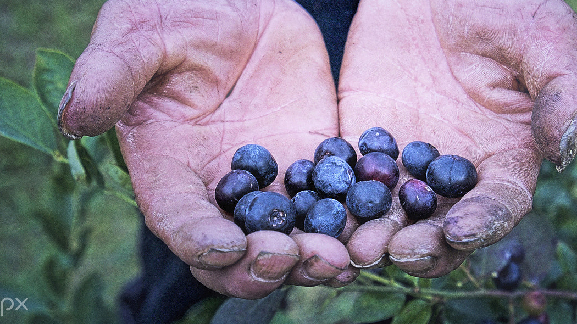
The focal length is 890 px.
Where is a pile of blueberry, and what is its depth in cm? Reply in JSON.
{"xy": [340, 184], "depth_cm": 33.7}
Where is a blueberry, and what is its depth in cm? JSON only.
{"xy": [452, 176], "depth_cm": 32.5}
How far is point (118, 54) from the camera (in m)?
0.302
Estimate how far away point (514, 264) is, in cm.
32.7
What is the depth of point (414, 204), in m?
0.325
